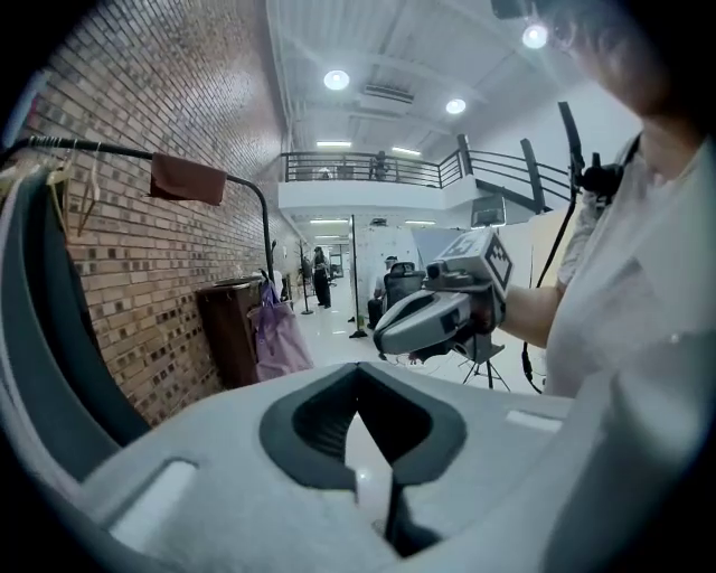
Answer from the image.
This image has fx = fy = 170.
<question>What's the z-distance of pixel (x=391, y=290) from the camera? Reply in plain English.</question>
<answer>About 1.97 metres from the camera.</answer>
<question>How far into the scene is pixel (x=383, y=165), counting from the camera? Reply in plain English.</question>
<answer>The depth is 3.99 metres.</answer>
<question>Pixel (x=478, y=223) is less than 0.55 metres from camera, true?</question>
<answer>No</answer>
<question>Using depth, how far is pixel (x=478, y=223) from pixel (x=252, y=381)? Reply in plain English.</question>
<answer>That's roughly 2.23 metres.</answer>
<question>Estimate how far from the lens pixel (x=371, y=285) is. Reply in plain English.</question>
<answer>Pixel (x=371, y=285) sits about 3.20 metres away.</answer>
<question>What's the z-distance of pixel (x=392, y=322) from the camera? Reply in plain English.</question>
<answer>Estimated at 0.18 metres.</answer>
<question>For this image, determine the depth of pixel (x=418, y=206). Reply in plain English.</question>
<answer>Around 4.14 metres.</answer>
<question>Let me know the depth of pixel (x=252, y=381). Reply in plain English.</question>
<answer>Roughly 1.11 metres from the viewpoint.</answer>
